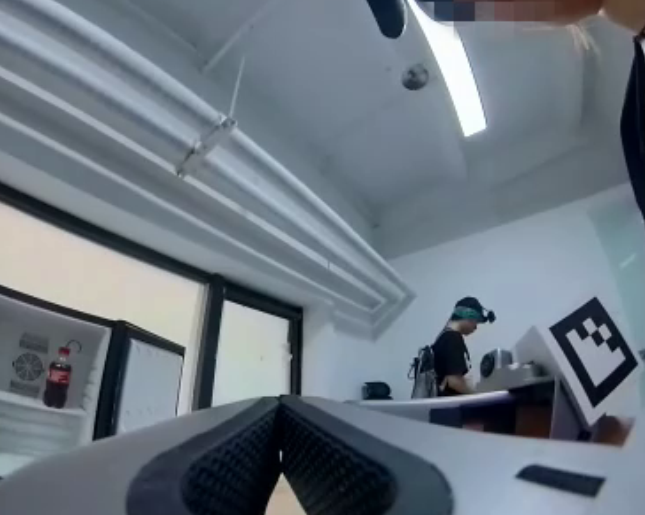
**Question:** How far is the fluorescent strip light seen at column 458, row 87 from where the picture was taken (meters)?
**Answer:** Around 1.59 m

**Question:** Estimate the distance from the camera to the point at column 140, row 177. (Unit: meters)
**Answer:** Around 1.11 m

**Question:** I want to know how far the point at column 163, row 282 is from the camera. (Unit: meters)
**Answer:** Around 1.40 m

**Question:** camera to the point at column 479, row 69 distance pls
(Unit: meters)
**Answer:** Around 1.88 m

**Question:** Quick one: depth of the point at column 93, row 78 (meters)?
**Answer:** Around 0.66 m

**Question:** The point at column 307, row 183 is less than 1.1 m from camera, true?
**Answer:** No

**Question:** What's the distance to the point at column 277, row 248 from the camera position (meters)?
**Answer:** Around 1.84 m

